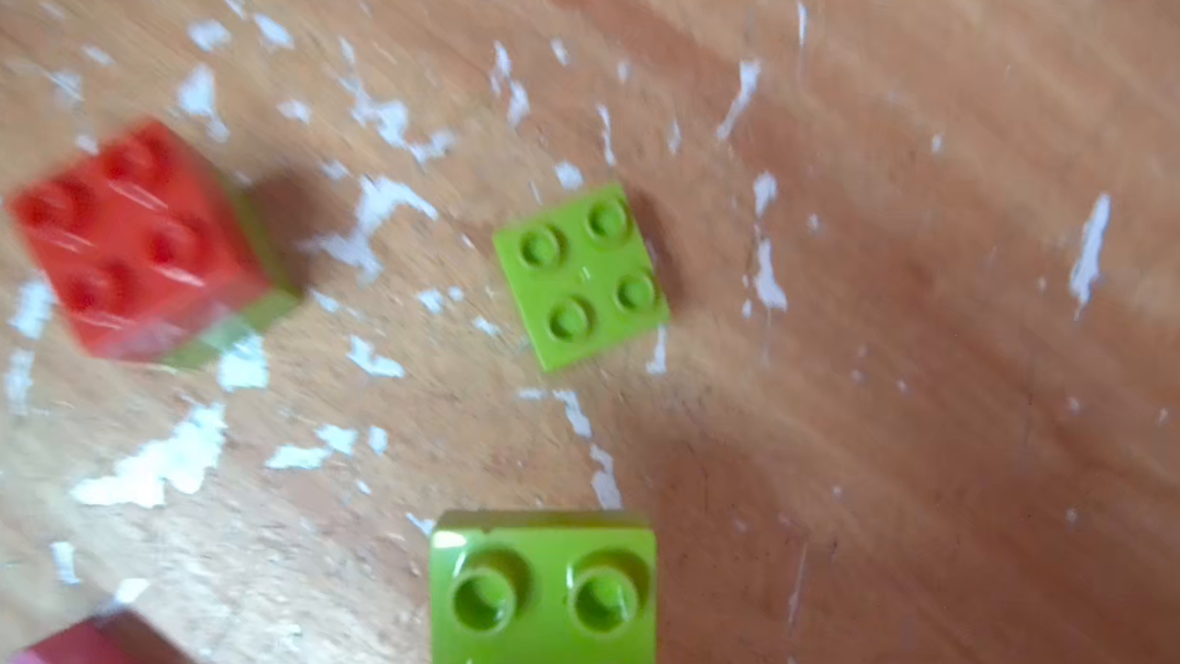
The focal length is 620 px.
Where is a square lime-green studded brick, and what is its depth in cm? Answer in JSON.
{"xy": [573, 257], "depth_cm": 13.8}
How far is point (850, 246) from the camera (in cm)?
16.3
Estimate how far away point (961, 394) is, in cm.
16.4
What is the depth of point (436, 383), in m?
0.155
